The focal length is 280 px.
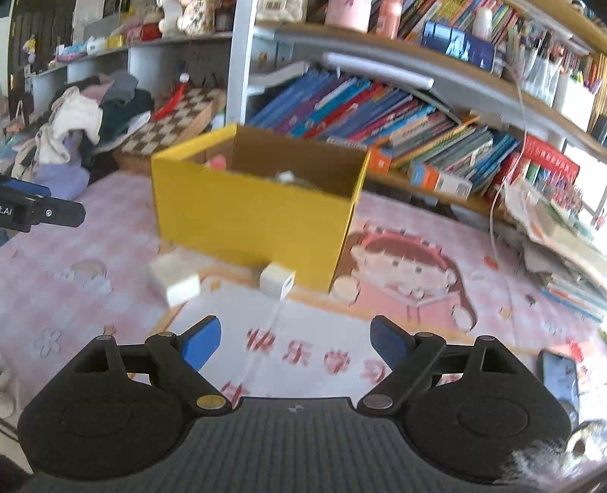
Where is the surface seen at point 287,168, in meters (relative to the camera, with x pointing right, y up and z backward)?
(-0.010, 0.143, -0.468)

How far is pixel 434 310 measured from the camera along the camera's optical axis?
1.053 ft

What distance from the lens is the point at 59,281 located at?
26.5cm

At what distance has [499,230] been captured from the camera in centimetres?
53.0

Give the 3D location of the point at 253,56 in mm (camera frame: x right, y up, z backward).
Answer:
(-98, 482, -571)

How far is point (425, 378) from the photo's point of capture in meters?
0.064

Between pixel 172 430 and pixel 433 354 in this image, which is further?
pixel 433 354

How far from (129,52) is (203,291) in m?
0.800

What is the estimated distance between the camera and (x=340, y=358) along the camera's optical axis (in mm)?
254

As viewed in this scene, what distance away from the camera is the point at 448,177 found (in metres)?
0.530

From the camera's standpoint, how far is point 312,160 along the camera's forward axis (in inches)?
17.59

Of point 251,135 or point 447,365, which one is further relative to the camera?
point 251,135

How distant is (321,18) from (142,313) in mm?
632

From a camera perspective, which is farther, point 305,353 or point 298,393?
point 305,353

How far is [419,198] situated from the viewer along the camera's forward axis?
24.04 inches

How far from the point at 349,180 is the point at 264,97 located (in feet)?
1.168

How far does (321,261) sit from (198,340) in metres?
0.202

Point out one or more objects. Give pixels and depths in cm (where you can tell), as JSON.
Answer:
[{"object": "small white charger cube", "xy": [277, 282], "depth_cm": 29.5}, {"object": "white block", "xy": [174, 277], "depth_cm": 27.0}, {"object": "phone", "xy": [559, 379]}, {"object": "yellow cardboard box", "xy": [250, 215], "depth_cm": 28.9}]
